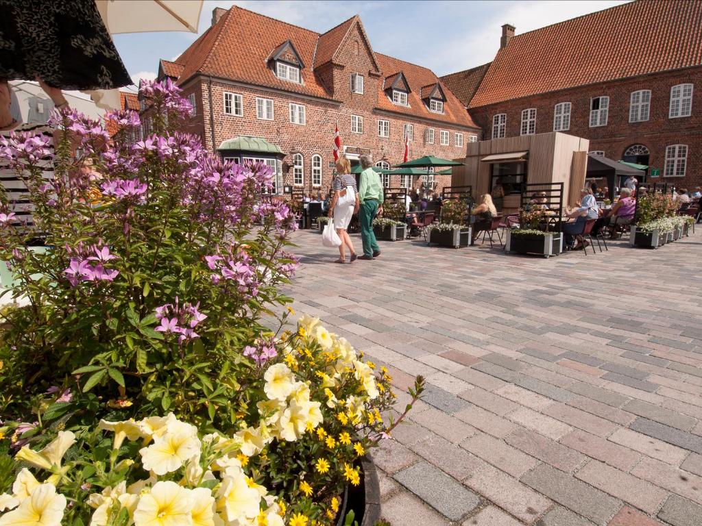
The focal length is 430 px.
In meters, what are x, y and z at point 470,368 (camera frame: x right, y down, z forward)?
(0.93, 0.82, 3.29)

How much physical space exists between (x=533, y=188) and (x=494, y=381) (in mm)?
13087

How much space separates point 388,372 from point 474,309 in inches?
85.9

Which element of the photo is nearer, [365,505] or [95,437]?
[95,437]

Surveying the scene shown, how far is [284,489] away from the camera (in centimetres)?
148

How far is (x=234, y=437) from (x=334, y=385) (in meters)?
0.49

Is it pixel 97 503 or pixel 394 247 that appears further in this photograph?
pixel 394 247

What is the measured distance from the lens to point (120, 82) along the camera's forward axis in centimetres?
291

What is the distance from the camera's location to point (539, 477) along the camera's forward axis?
2.06 meters

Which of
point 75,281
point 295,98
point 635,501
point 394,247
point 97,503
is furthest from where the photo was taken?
point 295,98

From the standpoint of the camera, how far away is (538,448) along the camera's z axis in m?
2.29

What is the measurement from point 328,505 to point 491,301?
13.8 feet

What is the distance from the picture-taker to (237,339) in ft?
5.11

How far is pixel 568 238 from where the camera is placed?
31.0 ft

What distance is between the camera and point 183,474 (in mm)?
1083

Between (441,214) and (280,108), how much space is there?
664 inches

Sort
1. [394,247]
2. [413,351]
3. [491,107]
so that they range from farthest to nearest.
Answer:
[491,107], [394,247], [413,351]

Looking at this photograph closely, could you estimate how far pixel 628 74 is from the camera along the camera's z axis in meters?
27.1

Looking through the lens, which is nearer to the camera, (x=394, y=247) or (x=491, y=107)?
(x=394, y=247)

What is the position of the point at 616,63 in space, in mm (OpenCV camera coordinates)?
(17630, -13263, 28266)

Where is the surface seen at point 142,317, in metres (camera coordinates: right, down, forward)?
(-0.69, 0.18, 1.40)

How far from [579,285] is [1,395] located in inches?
258

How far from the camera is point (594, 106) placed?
28969mm
